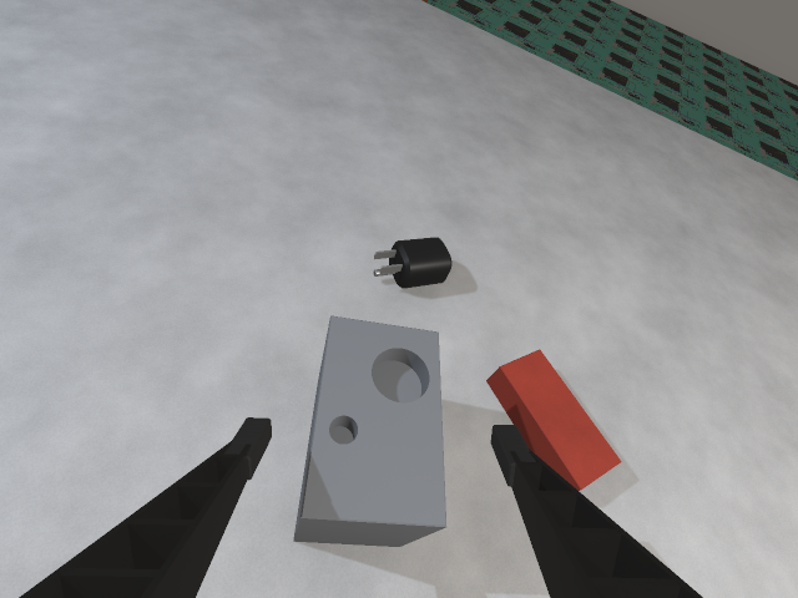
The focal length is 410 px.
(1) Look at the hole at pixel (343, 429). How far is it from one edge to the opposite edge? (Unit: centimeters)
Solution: approximately 1 centimetre
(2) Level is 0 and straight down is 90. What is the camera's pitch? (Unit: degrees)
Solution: approximately 51°
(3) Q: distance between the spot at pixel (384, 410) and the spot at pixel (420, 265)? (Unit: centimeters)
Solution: approximately 13 centimetres
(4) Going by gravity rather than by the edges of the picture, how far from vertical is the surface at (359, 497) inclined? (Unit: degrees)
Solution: approximately 90°
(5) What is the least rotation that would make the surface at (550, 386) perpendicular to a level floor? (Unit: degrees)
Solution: approximately 90°
